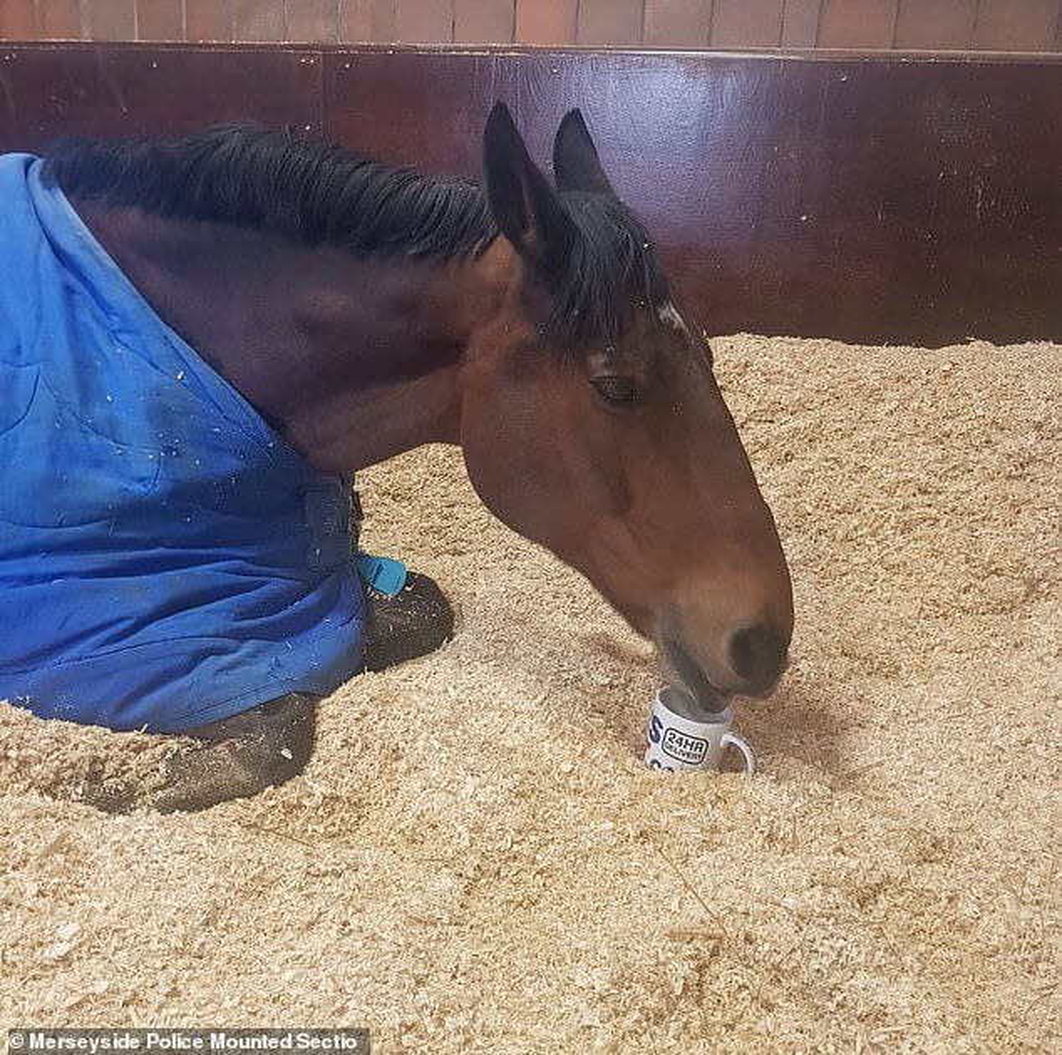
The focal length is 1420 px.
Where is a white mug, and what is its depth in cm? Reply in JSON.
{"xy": [690, 735], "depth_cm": 150.3}
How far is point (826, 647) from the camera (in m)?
1.881
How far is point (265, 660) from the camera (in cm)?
157.1
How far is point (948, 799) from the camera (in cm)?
153.2
